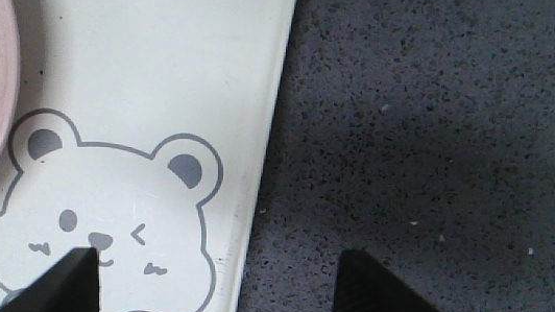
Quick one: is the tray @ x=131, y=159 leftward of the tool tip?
Yes
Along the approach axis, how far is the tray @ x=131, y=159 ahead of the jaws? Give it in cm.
About 12.7 centimeters
